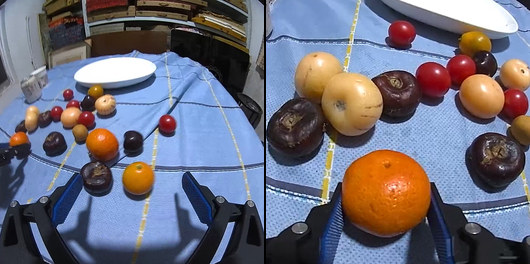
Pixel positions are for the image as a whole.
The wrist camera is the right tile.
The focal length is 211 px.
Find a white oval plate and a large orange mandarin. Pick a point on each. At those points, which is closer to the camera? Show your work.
White oval plate: at (443, 0), depth ≈ 32.9 cm
Large orange mandarin: at (386, 185), depth ≈ 9.2 cm
Depths: 9.2 < 32.9
Closer to the camera: large orange mandarin
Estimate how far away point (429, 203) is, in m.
0.100
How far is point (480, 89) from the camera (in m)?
0.160
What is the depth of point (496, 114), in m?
0.169
